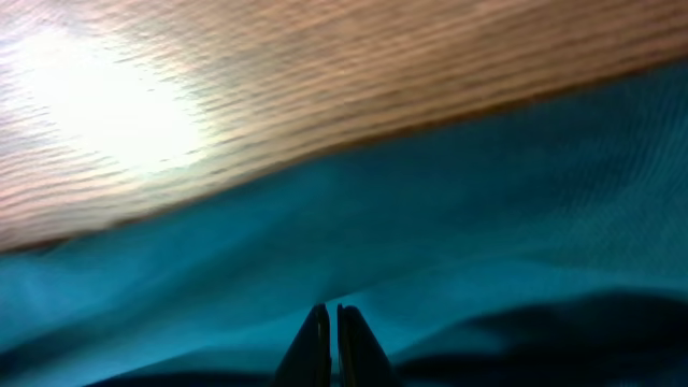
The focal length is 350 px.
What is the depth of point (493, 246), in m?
0.11
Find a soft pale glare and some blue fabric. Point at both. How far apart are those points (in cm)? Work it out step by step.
Soft pale glare: at (123, 112), depth ≈ 11.7 cm
Blue fabric: at (449, 226), depth ≈ 11.0 cm
Gap across the image ≈ 11.4 cm
Depth gap = 11.7 - 11.0 = 0.7 cm
Total distance = √(gap across the image² + depth gap²) = √(11.4² + 0.7²) = 11.4 cm
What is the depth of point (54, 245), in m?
0.14
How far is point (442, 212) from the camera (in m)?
0.11
